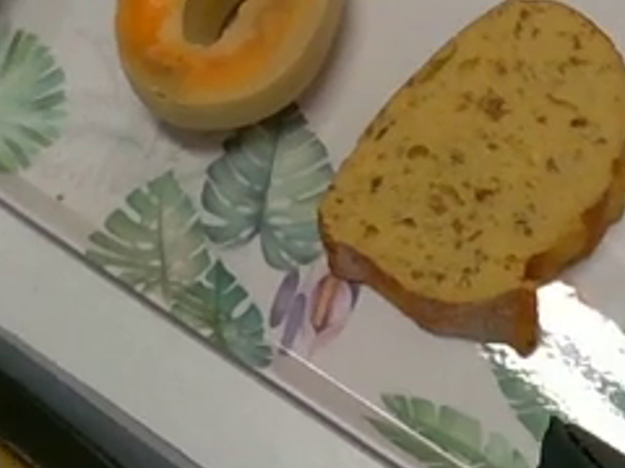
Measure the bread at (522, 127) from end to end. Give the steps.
Actual size ≈ 11.6 cm
Opposite edges: (402, 311), (590, 24)
Apparent size = √((590 − 402)² + (311 − 24)²) = 343 px
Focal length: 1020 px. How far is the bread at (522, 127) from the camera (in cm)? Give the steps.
Depth = focal length × actual size / apparent size = 1020 × 11.6 / 343 = 34.5 cm
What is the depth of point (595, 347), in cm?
34.7
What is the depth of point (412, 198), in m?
0.35
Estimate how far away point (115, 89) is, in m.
0.41
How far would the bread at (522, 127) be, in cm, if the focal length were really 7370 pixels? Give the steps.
Depth = focal length × actual size / apparent size = 7370 × 11.6 / 343 = 249.2 cm
